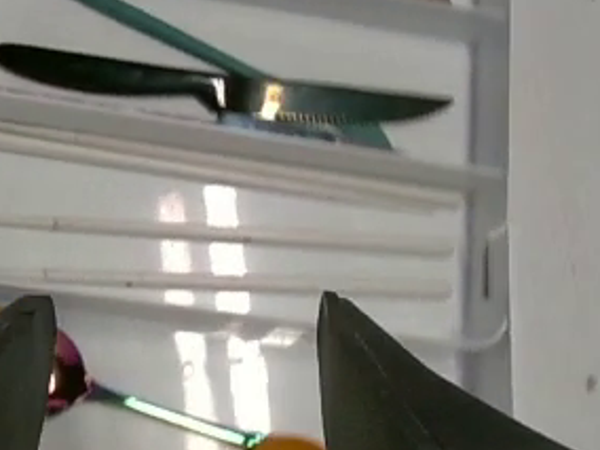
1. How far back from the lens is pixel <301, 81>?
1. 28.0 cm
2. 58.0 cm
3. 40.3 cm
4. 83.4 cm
3
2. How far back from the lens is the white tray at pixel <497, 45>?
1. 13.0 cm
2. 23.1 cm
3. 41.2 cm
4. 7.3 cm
3
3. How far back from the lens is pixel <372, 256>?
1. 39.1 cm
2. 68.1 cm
1
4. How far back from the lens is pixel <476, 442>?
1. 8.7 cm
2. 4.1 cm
1
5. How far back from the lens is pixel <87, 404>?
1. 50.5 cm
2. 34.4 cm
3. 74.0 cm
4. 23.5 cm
2
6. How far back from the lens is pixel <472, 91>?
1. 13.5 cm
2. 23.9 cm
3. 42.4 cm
3
